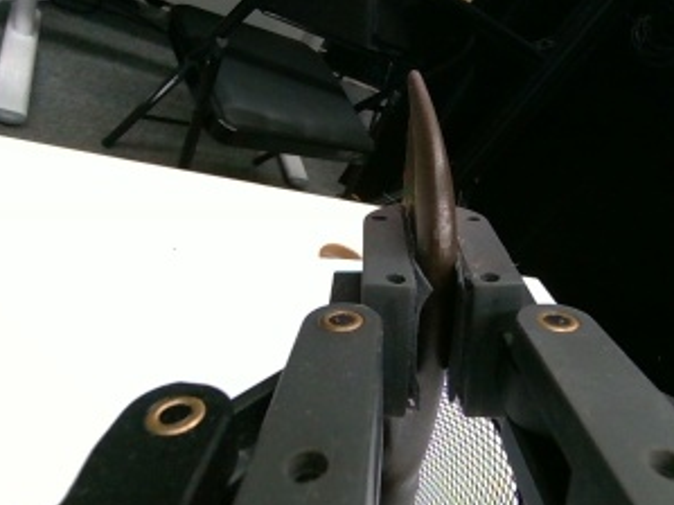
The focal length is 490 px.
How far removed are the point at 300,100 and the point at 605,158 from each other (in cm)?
72.7

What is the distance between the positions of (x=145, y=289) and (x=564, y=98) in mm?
1227

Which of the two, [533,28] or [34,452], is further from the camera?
[533,28]

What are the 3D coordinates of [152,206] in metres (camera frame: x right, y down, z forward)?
(-0.124, -0.031, 0.346)

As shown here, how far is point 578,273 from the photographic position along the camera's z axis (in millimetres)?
1143

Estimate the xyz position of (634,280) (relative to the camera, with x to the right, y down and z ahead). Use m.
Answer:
(0.667, 0.063, 1.028)

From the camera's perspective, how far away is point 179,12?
3.390 feet

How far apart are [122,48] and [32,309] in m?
1.62

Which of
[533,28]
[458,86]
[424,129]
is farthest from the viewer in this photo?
[458,86]

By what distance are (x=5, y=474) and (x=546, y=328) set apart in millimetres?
209

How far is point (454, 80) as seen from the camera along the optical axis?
1.27m

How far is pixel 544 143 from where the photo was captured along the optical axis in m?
1.24

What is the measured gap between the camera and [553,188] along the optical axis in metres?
1.21

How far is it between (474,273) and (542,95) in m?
1.28

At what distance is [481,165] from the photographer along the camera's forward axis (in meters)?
1.34

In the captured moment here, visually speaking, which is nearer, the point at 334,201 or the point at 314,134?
the point at 334,201

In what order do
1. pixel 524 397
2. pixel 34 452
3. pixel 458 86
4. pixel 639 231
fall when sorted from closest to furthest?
pixel 524 397 → pixel 34 452 → pixel 639 231 → pixel 458 86

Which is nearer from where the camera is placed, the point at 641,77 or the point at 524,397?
the point at 524,397

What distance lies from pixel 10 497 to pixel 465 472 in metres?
0.17

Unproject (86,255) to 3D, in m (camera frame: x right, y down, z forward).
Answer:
(-0.131, 0.002, 0.274)

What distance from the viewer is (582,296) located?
1.13 meters

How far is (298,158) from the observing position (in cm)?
157.0

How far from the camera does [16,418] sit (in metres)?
0.21
